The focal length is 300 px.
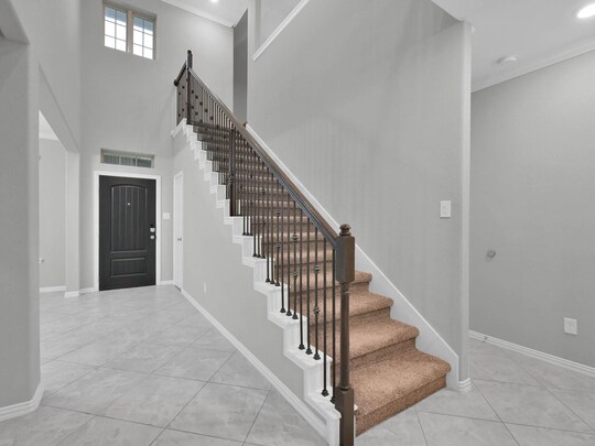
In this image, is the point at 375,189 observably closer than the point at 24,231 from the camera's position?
No

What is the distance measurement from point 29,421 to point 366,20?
420 cm

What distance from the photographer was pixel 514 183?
2.87 metres

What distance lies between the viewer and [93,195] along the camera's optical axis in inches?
211

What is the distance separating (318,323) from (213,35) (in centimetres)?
685

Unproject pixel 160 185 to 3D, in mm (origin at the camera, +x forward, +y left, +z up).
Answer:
(5882, 2624, 718)

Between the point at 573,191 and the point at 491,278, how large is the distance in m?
1.06

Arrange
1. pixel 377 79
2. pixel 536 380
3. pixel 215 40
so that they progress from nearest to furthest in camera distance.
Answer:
1. pixel 536 380
2. pixel 377 79
3. pixel 215 40

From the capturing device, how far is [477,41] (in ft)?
7.80

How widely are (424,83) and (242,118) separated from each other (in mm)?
5810

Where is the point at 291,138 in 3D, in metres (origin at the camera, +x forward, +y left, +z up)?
(4.30, 0.08, 1.21)

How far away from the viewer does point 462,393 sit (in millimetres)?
2160

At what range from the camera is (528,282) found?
2.77 metres

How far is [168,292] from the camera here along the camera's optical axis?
17.5ft

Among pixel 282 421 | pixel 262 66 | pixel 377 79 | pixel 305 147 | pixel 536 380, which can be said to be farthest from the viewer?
pixel 262 66

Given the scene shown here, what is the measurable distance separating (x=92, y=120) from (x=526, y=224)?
6.53 metres

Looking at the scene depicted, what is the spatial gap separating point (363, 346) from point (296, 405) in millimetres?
600

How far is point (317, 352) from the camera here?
1961 mm

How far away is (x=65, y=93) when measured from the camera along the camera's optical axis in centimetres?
381

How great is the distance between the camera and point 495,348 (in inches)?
114

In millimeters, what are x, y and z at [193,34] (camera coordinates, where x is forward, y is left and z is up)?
(6440, 2179, 3968)

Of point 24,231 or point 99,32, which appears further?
point 99,32

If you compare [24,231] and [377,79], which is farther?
[377,79]
